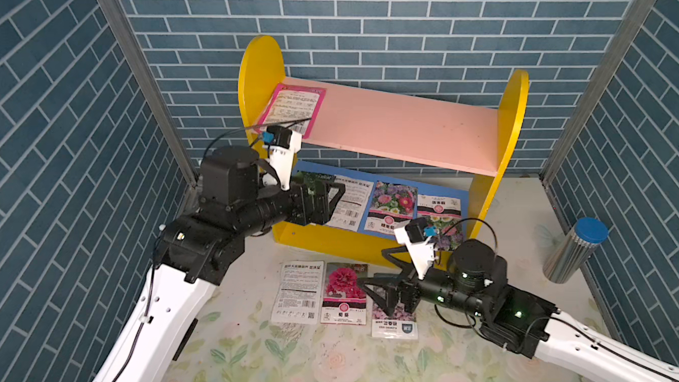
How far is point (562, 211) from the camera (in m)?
1.21
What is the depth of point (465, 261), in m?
0.52
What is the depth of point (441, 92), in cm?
103.1
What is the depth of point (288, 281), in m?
0.99
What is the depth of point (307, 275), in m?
1.00
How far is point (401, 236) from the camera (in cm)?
58.7
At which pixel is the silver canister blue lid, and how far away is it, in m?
(567, 262), 0.921 m
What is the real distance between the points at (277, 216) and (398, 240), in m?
0.19
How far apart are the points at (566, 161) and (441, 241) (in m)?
0.59
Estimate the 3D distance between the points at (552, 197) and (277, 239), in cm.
91.2
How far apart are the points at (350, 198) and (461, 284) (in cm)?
49.1
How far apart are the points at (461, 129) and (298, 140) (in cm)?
36.8
